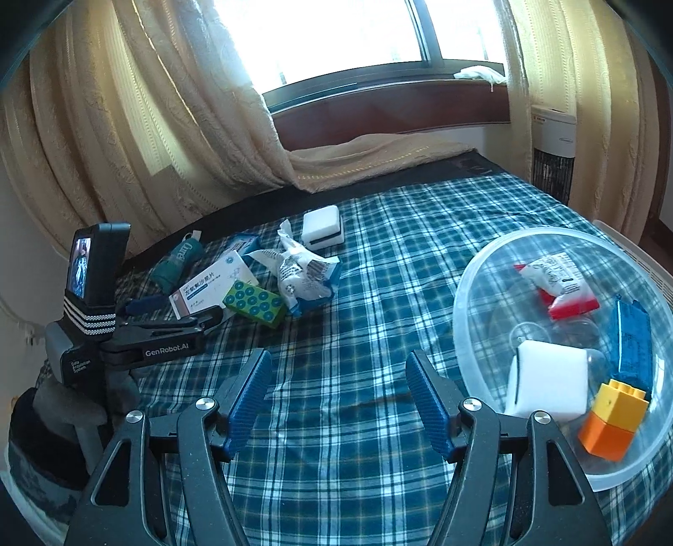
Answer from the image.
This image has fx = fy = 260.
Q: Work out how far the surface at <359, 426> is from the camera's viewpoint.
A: ~6.0 in
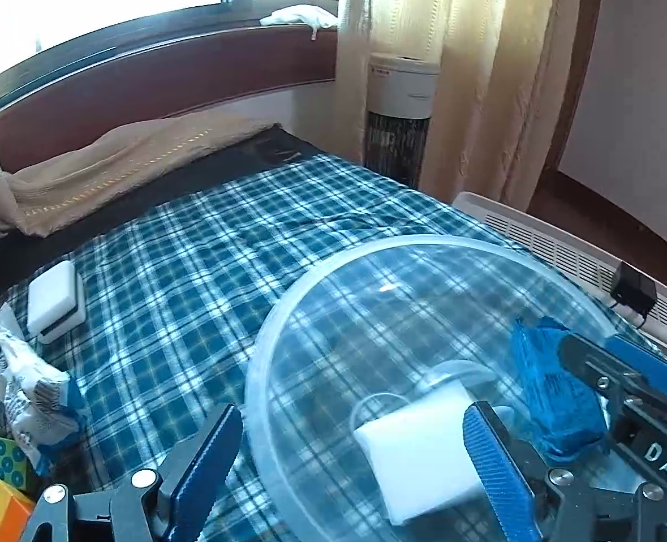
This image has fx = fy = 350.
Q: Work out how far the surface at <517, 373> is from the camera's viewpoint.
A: ~7.5 in
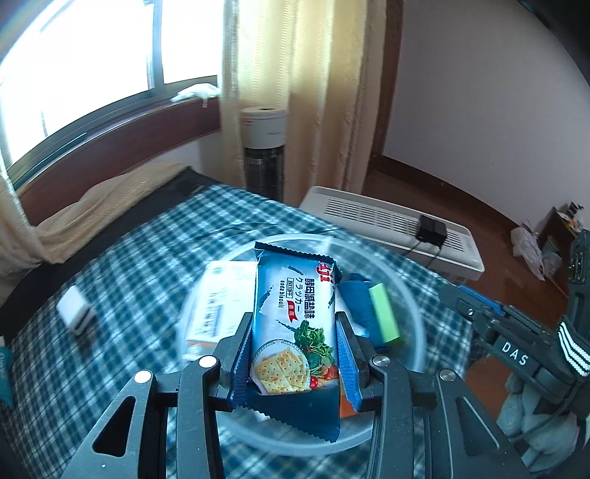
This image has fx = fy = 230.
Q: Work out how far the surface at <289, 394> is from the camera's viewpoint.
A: ~3.5 in
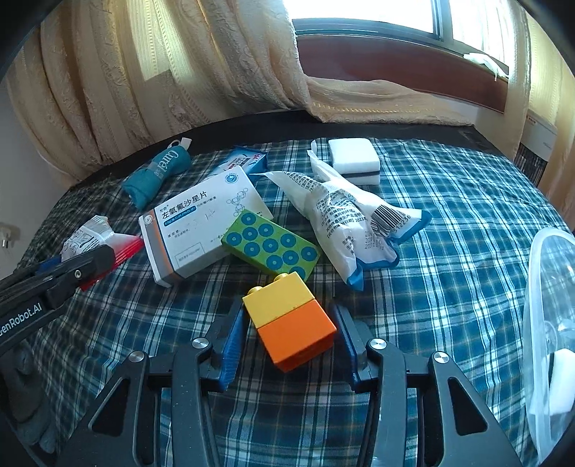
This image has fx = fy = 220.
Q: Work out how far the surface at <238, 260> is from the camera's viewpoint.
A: ~6.5 in
